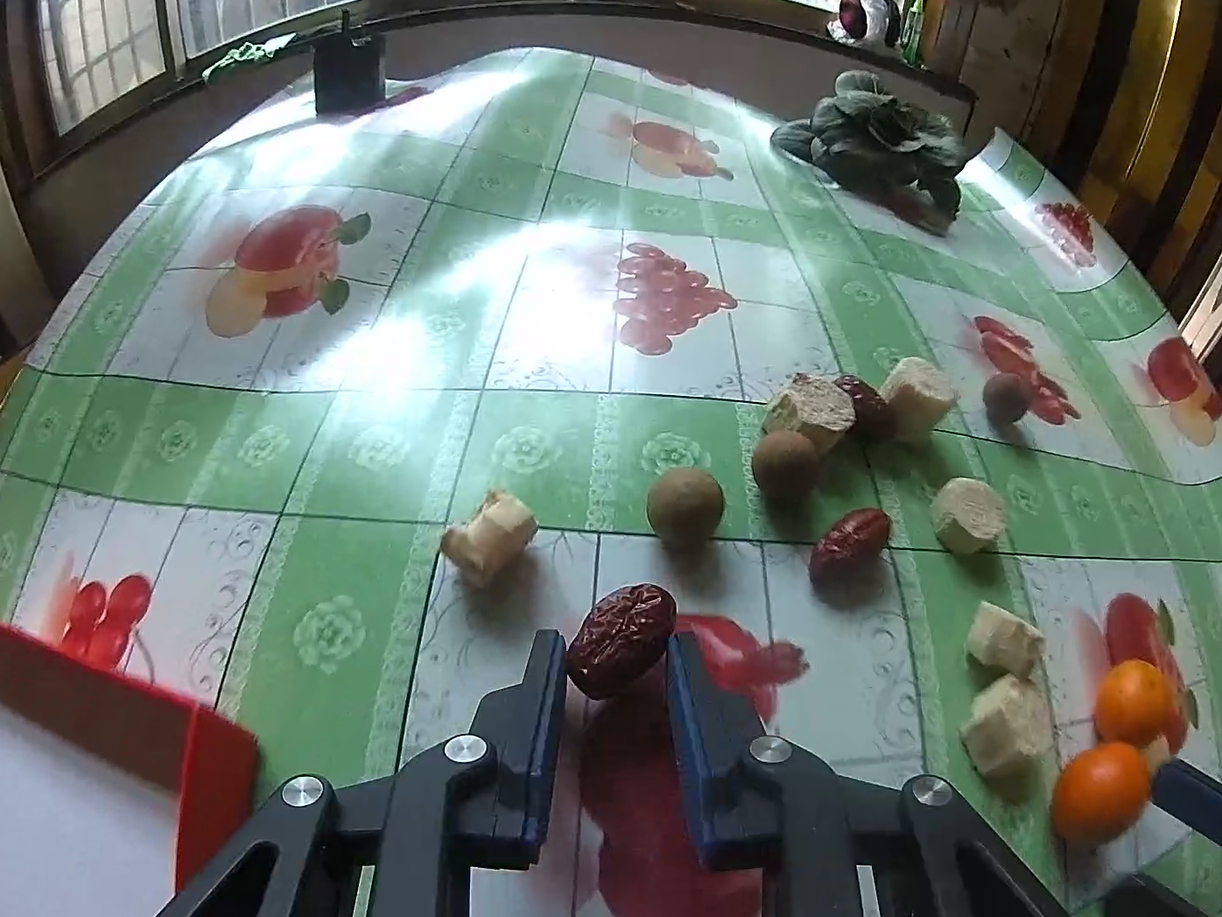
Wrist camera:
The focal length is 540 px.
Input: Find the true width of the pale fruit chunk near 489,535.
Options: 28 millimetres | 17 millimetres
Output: 17 millimetres
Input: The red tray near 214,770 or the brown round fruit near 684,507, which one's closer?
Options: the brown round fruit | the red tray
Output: the red tray
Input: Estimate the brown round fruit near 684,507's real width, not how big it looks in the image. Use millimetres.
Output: 22 millimetres
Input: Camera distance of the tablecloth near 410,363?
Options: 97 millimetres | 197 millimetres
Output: 197 millimetres
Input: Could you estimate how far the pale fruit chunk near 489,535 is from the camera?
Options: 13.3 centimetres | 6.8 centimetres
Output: 13.3 centimetres
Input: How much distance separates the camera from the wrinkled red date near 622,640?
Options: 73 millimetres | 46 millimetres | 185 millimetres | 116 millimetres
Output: 116 millimetres
